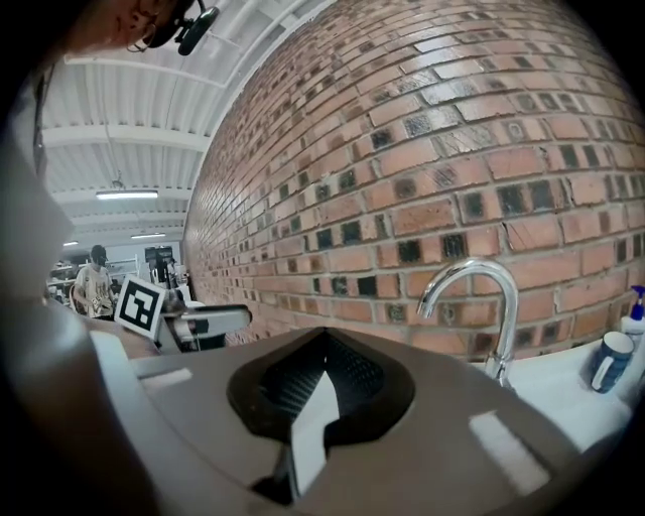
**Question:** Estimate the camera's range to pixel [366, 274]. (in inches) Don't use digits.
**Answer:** Thirteen inches

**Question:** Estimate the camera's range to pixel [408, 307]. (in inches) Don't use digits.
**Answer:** Eleven inches

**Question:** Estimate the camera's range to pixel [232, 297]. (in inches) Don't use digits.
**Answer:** Thirty-six inches

